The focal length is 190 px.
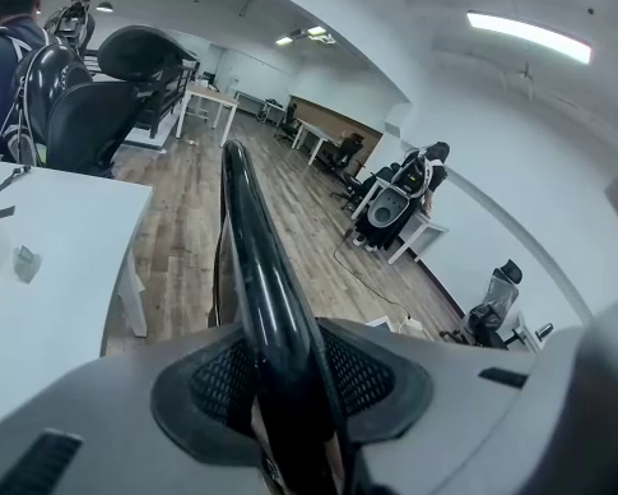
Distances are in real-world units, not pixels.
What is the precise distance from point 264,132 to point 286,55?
8.757ft

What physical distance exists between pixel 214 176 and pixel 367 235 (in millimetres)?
1951

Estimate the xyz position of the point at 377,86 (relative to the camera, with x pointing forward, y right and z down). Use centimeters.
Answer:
(326.7, 161.7, -345.4)

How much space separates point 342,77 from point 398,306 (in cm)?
548.4

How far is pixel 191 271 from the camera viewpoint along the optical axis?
1.056 m

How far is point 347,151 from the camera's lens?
367.7 cm

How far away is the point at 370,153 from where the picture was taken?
3670 mm

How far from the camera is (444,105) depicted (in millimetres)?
2327

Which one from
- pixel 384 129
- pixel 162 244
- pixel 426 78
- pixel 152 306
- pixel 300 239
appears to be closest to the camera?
pixel 152 306

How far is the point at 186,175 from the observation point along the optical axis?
1.656 meters

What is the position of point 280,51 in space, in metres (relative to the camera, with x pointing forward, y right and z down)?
(3.975, -0.673, -5.827)

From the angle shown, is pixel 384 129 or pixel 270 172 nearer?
pixel 270 172

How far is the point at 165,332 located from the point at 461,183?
367.3 centimetres

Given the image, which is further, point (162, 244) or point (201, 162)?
point (201, 162)

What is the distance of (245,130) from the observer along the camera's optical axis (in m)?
4.018

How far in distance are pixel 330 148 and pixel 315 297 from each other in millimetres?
4021

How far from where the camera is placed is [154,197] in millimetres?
1246

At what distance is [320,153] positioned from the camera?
15.105 ft

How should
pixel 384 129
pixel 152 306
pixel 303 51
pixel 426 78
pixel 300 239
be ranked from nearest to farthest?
1. pixel 152 306
2. pixel 300 239
3. pixel 426 78
4. pixel 384 129
5. pixel 303 51

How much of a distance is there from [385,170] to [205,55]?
5.847 metres

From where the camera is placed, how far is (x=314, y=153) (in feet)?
13.468

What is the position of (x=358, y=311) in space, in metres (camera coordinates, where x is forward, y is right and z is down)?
(1.567, 0.415, 0.536)

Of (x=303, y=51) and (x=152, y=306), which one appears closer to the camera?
(x=152, y=306)
